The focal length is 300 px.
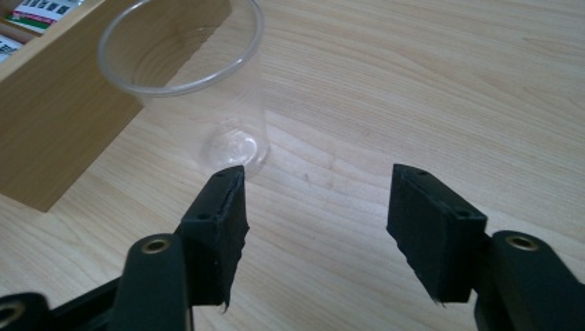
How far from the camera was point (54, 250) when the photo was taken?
181 millimetres

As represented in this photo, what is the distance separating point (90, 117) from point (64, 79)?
0.098ft

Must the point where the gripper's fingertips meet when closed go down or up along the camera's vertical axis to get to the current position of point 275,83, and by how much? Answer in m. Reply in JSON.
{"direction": "up", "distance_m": 0.072}

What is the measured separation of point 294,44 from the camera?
260mm

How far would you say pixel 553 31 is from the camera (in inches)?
9.59

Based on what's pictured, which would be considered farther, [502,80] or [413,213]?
[502,80]

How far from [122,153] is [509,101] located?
28.1 centimetres

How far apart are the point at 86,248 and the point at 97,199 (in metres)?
0.033

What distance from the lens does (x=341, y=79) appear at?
23.6cm

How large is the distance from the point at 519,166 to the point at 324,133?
0.412 ft

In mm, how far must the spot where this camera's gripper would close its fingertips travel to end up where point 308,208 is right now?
75

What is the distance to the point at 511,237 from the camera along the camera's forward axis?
6.6 cm

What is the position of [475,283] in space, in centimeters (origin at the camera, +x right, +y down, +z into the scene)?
(4.3, 2.8, 7.1)

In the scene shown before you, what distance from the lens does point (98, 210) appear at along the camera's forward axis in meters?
0.193

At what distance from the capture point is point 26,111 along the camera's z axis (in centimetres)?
16.3

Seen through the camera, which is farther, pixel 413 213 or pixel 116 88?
pixel 116 88

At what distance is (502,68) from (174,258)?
268 mm

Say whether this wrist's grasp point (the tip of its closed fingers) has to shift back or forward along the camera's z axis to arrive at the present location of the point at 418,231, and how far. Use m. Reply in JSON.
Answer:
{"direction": "back", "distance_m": 0.030}

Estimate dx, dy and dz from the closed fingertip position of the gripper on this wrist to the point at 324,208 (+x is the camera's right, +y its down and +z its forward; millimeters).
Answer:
(11, 20, 72)

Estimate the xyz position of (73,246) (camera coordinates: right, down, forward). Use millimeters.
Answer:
(-133, 49, 182)

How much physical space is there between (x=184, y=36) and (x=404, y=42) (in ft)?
0.594

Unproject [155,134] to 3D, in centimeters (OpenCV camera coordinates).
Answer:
(-10.1, -2.3, 22.1)

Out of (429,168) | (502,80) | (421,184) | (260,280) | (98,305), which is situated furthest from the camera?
(502,80)

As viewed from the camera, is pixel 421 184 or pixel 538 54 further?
pixel 538 54

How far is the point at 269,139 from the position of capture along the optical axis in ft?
0.696

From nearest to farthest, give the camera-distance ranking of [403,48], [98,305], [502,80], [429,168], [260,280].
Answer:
[98,305] → [260,280] → [429,168] → [502,80] → [403,48]

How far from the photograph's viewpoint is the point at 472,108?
0.699ft
